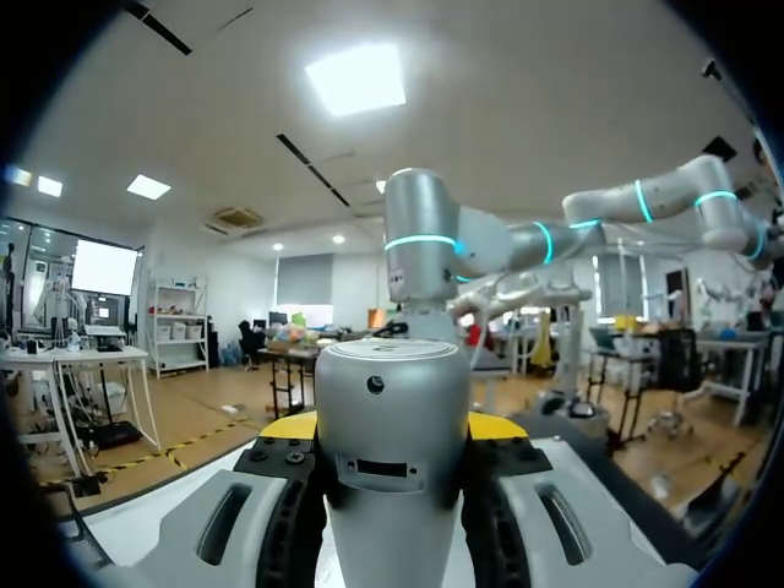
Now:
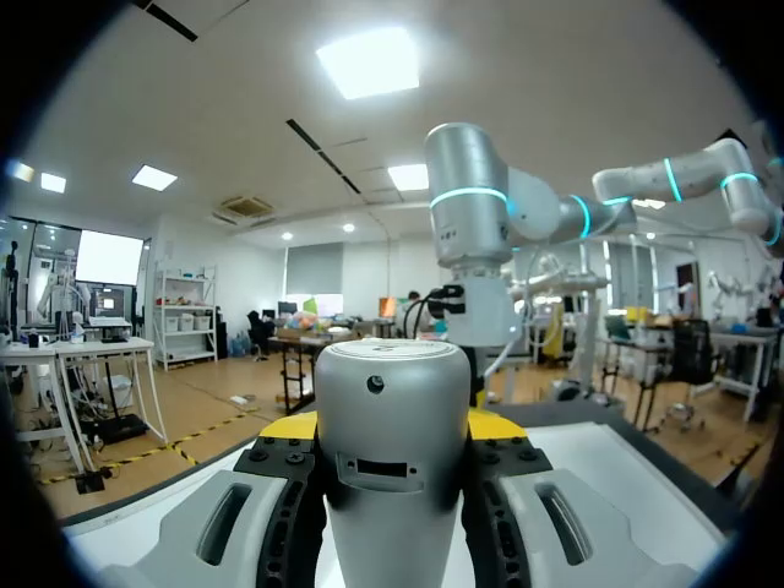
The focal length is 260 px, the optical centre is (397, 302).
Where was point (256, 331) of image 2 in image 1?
[247, 341]
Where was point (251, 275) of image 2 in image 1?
[242, 285]
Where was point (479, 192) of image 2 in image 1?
[425, 240]
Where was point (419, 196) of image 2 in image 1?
hidden
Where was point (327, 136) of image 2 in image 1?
[316, 151]
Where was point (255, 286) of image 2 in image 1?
[246, 296]
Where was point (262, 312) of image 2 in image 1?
[253, 322]
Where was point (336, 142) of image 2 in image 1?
[325, 157]
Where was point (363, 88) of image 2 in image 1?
[351, 105]
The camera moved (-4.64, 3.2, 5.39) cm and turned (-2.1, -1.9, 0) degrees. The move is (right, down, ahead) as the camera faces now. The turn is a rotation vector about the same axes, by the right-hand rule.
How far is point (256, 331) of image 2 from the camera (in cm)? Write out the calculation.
Match in image 1: (247, 341)
Lens distortion: too large to triangulate
Estimated depth ≈ 456.8 cm
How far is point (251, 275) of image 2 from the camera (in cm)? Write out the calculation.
Match in image 1: (242, 285)
Lens distortion: too large to triangulate
Estimated depth ≈ 503.4 cm
